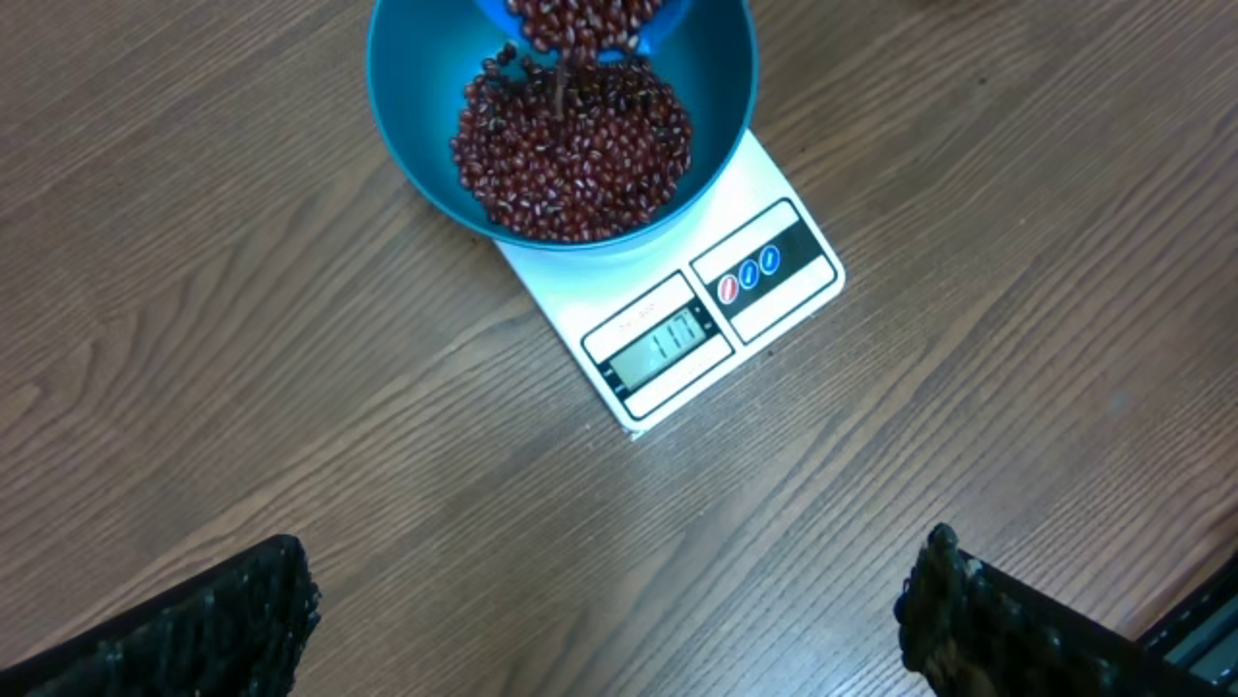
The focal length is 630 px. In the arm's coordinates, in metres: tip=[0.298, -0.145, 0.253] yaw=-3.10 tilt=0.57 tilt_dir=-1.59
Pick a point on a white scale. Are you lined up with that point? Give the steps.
White scale: at (668, 306)
Going straight down, the gripper lands at: (603, 462)
Error right in the picture ~ 0.035 m
Error up in the picture ~ 0.085 m
Picture right, in the arm's axes = (cos(yaw), sin(yaw)) = (cos(-3.10), sin(-3.10)) = (-0.999, -0.042)
Picture up, in the arm's axes = (-sin(yaw), cos(yaw)) = (0.042, -0.999)
Move = error right * picture right + error up * picture up = 0.035 * (-0.999, -0.042) + 0.085 * (0.042, -0.999) = (-0.031, -0.086) m
New position = tip + move = (0.298, -0.145) + (-0.031, -0.086) = (0.267, -0.231) m
Length of the move = sqrt((-0.031)**2 + (-0.086)**2) = 0.091 m
Lined up (within 0.02 m)? 0.091 >= 0.02, so no
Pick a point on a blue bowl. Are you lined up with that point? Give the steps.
Blue bowl: at (436, 37)
Going straight down, the gripper lands at: (603, 462)
Error right in the picture ~ -0.084 m
Error up in the picture ~ 0.208 m
Picture right, in the arm's axes = (cos(yaw), sin(yaw)) = (cos(-3.10), sin(-3.10)) = (-0.999, -0.042)
Picture up, in the arm's axes = (-sin(yaw), cos(yaw)) = (0.042, -0.999)
Move = error right * picture right + error up * picture up = -0.084 * (-0.999, -0.042) + 0.208 * (0.042, -0.999) = (0.093, -0.204) m
New position = tip + move = (0.298, -0.145) + (0.093, -0.204) = (0.391, -0.349) m
Length of the move = sqrt(0.093**2 + (-0.204)**2) = 0.224 m
Lined up (within 0.02 m)? 0.224 >= 0.02, so no
